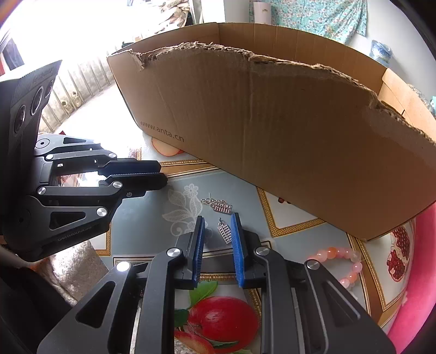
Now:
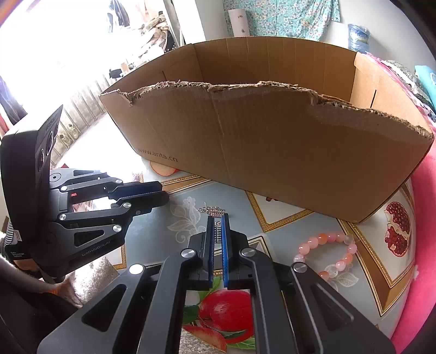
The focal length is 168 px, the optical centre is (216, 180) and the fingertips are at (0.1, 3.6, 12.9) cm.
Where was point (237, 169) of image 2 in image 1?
[254, 162]
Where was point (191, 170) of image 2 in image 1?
[199, 153]
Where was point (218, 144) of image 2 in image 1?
[240, 129]
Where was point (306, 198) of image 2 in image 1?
[322, 206]
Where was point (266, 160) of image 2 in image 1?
[292, 159]
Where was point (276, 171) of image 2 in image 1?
[299, 173]
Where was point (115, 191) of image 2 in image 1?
[107, 166]
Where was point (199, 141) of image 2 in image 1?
[217, 123]
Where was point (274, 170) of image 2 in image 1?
[298, 171]
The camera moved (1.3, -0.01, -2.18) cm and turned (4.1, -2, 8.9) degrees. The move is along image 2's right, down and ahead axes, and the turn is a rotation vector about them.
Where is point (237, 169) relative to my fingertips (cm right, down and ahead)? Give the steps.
In image 1: (254, 162)
Lens distortion: small
Without the rotation = (254, 162) rotated by (-4.1, 2, -8.9) degrees = (258, 168)
Parallax in x = 258 - 237 = 21 px
Pixels from centre = 258 - 216 = 42 px
Depth = (focal length × move right - pixels from centre × move ahead) / parallax = (168 × 1.3 - 42 × (-2.18)) / 21 = (218.4 - (-91.56)) / 21 = 309.96 / 21 = 14.8 cm
Right of the camera = (x - centre x) × depth / focal length = (237 - 216) × 14.8 / 168 = 1.9 cm
Down from the camera = (y - centre y) × depth / focal length = (169 - 180) × 14.8 / 168 = -1.0 cm
From the fingertips = (right, down, depth) - fingertips = (1.9, -1.0, 14.8) - (0.1, 3.6, 12.9) = (1.8, -4.6, 1.9) cm
If I closed now, would that point be between the fingertips? no
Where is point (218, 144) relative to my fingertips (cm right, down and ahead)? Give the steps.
In image 1: (240, 129)
Lens distortion: small
Without the rotation = (240, 129) rotated by (-4.1, 2, -8.9) degrees = (238, 138)
Parallax in x = 238 - 218 = 20 px
Pixels from centre = 238 - 216 = 22 px
Depth = (focal length × move right - pixels from centre × move ahead) / parallax = (168 × 1.3 - 22 × (-2.18)) / 20 = (218.4 - (-47.96)) / 20 = 266.36 / 20 = 13.3 cm
Right of the camera = (x - centre x) × depth / focal length = (218 - 216) × 13.3 / 168 = 0.2 cm
Down from the camera = (y - centre y) × depth / focal length = (144 - 180) × 13.3 / 168 = -2.9 cm
From the fingertips = (right, down, depth) - fingertips = (0.2, -2.9, 13.3) - (0.1, 3.6, 12.9) = (0.1, -6.5, 0.4) cm
If I closed now, would that point be between the fingertips? no
